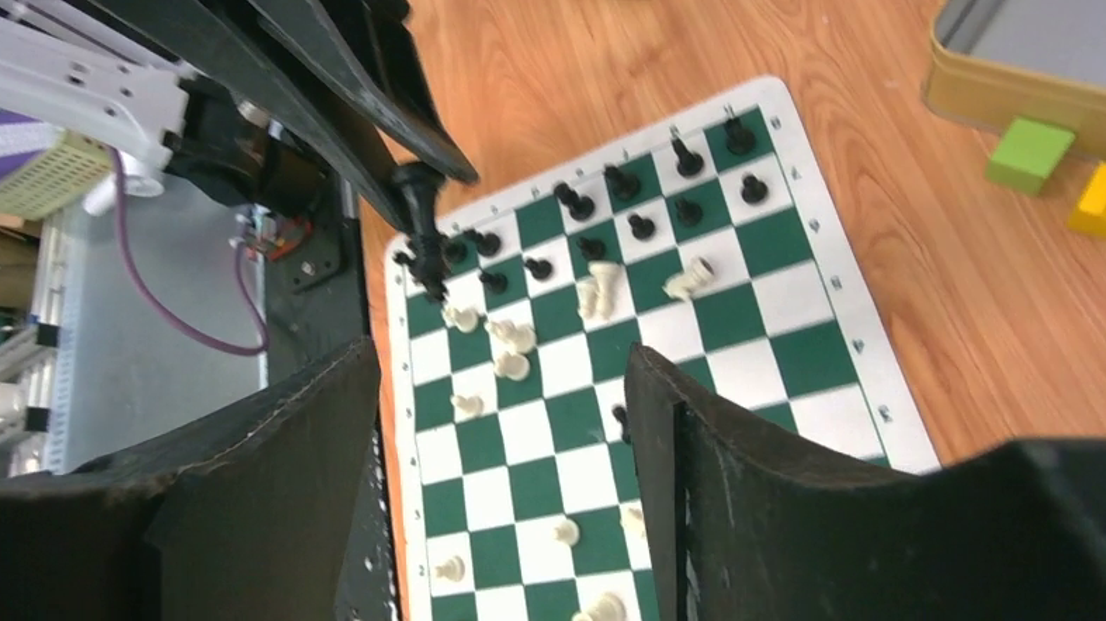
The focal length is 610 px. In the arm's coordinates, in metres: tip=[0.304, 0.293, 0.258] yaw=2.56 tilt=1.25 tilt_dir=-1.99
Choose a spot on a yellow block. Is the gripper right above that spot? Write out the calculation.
Yellow block: pixel (1094, 207)
Where the gripper would land: (706, 432)
Offset right in the picture ≈ 0.189 m
Offset up in the picture ≈ 0.088 m
Picture right, in the arm's axes = (cos(yaw), sin(yaw)) = (cos(2.56), sin(2.56)) = (-0.836, 0.549)
Picture up, in the arm's axes = (-sin(yaw), cos(yaw)) = (-0.549, -0.836)
Move = offset right × picture right + offset up × picture up = 0.189 × (-0.836, 0.549) + 0.088 × (-0.549, -0.836) = (-0.206, 0.030) m
Target = tip + move = (0.304, 0.293) + (-0.206, 0.030) = (0.098, 0.323) m
Distance to move = √((-0.206)² + 0.030²) = 0.208 m
Lined up (within 0.02 m)? 0.208 ≥ 0.02, so no
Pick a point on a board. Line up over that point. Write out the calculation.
Board: pixel (776, 336)
Where the gripper would land: (706, 432)
Offset right in the picture ≈ 0.045 m
Offset up in the picture ≈ 0.051 m
Picture right, in the arm's axes = (cos(yaw), sin(yaw)) = (cos(2.56), sin(2.56)) = (-0.836, 0.549)
Picture up, in the arm's axes = (-sin(yaw), cos(yaw)) = (-0.549, -0.836)
Move = offset right × picture right + offset up × picture up = 0.045 × (-0.836, 0.549) + 0.051 × (-0.549, -0.836) = (-0.066, -0.018) m
Target = tip + move = (0.304, 0.293) + (-0.066, -0.018) = (0.238, 0.275) m
Distance to move = √((-0.066)² + (-0.018)²) = 0.068 m
Already lined up (within 0.02 m)? 0.068 ≥ 0.02, so no
